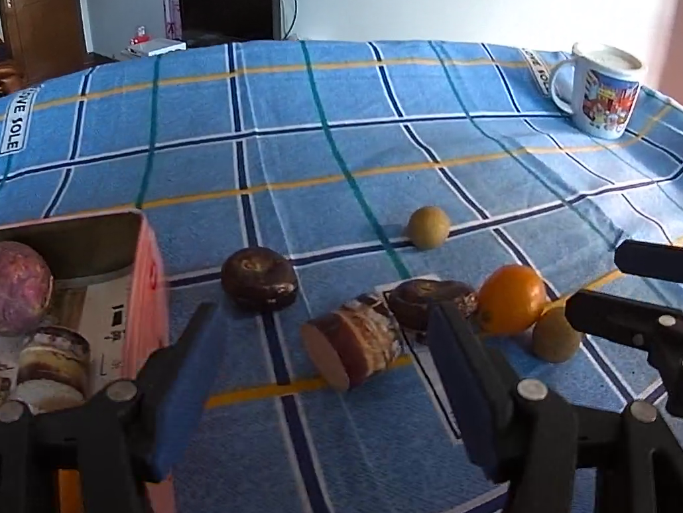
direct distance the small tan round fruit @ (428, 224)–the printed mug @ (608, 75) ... 12.5in.
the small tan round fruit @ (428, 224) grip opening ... 1.0in.
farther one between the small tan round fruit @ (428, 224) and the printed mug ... The printed mug.
